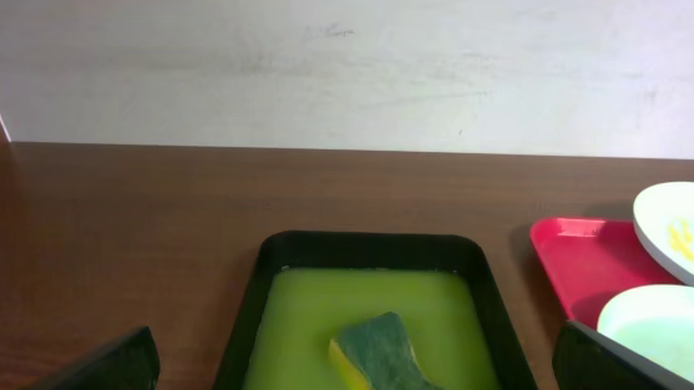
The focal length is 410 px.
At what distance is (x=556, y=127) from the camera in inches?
23.36

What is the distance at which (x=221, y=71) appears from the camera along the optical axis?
1.883 feet

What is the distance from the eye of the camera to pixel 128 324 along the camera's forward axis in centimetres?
31.8

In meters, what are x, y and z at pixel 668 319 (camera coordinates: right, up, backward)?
(0.264, -0.102, -0.318)

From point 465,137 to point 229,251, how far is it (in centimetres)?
38.6

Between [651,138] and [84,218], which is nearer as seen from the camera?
[84,218]

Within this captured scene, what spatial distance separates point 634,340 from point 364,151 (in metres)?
0.41

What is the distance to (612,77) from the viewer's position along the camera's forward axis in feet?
1.82

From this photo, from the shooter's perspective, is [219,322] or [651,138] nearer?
[219,322]

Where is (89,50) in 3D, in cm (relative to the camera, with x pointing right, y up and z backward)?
(-35.5, 19.9, -56.8)

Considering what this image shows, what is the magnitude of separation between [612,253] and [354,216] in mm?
270

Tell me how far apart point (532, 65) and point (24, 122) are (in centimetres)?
75.1

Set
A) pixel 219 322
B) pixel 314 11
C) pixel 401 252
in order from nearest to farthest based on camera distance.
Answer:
pixel 219 322
pixel 401 252
pixel 314 11

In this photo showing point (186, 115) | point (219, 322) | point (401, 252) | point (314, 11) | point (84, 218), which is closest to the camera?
point (219, 322)

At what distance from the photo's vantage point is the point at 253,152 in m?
0.61

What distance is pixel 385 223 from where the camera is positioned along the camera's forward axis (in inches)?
17.47

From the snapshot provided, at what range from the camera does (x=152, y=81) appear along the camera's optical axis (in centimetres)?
58.5

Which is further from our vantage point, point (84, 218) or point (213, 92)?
point (213, 92)

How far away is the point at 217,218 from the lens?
17.80 inches

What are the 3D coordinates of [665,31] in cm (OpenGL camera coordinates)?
(42.5, 21.8, -52.4)

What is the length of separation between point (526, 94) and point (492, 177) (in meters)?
0.14

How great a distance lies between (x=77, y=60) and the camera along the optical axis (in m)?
0.58

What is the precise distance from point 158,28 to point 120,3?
0.176ft
